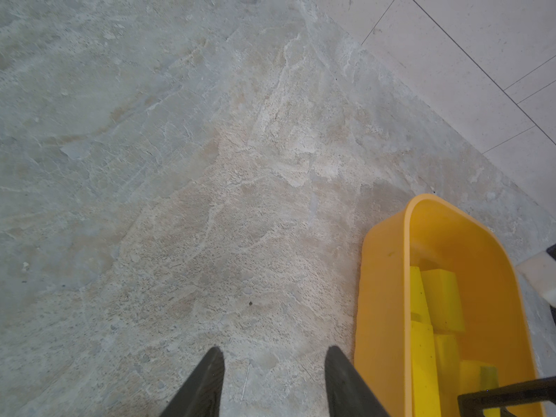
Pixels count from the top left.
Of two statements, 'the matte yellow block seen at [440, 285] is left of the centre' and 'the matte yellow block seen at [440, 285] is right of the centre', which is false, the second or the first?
the first
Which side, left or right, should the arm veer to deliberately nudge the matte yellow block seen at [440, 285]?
right
